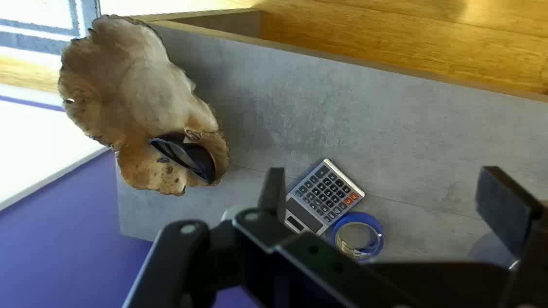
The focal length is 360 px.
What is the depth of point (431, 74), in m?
0.576
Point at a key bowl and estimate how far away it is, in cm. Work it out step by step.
Location: (140, 86)
Endpoints: (85, 37), (194, 186)
Size in the image = √((194 − 85)² + (186 − 37)²) = 185 px
Physical size ≈ 29.3 cm
Distance from the camera = focal length × physical size / size in the image = 360 × 29.3 / 185 = 57.0 cm
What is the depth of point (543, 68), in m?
1.204
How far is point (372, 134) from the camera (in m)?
0.592
